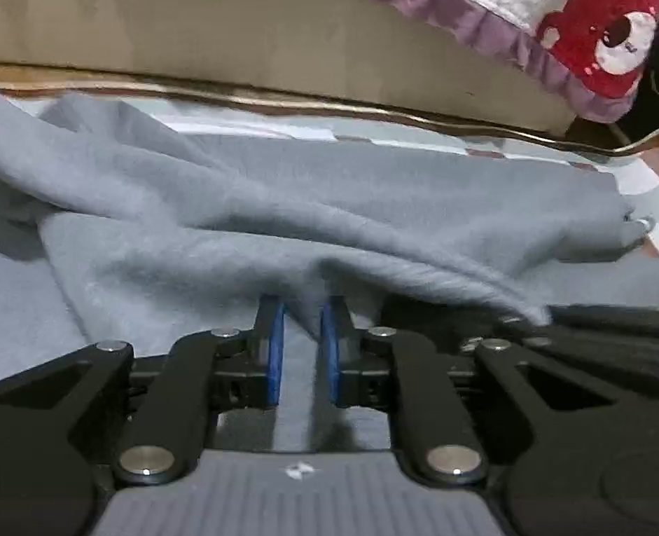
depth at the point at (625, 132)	83.6 centimetres
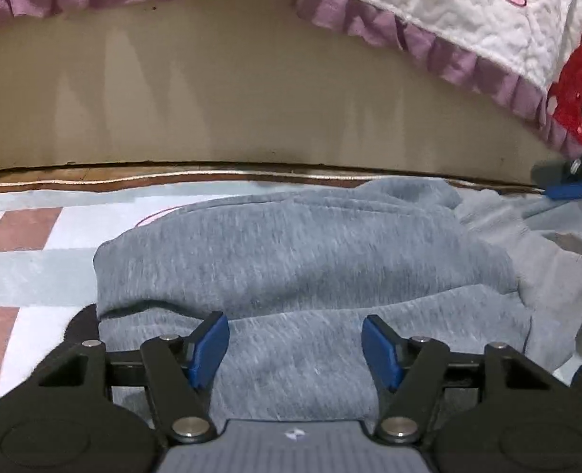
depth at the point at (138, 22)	28.8 centimetres
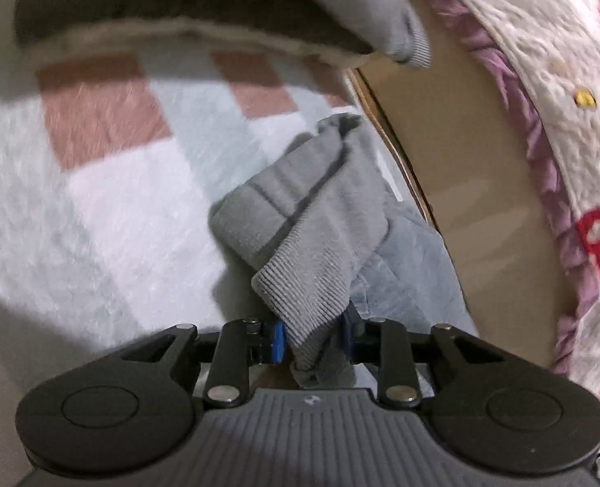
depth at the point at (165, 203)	14.1 centimetres
